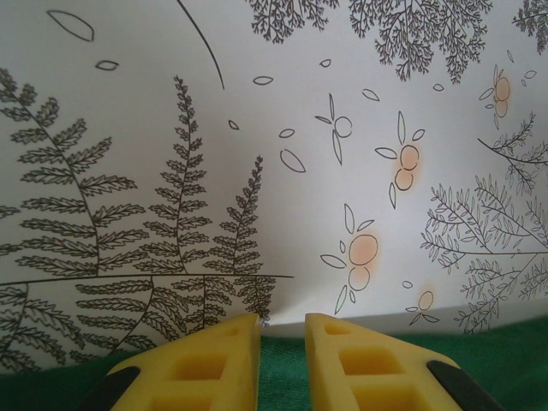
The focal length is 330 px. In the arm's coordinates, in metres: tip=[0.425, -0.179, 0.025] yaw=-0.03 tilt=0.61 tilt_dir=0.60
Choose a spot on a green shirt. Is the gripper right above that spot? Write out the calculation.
Green shirt: at (282, 377)
Spot straight below the gripper: (271, 318)
Error right in the image ≈ 0.002 m
Error up in the image ≈ -0.018 m
Image right, in the arm's axes = (cos(yaw), sin(yaw)) = (cos(-0.03), sin(-0.03)) = (1.000, -0.030)
Image up, in the arm's axes = (-sin(yaw), cos(yaw)) = (0.030, 1.000)
Move = error right * image right + error up * image up = 0.002 * (1.000, -0.030) + (-0.018) * (0.030, 1.000) = (0.001, -0.018) m
Goal = tip + move = (0.425, -0.179) + (0.001, -0.018) = (0.426, -0.197) m
Distance to move = sqrt(0.001^2 + (-0.018)^2) = 0.018 m
Lined up (within 0.02 m)? 0.018 < 0.02, so yes
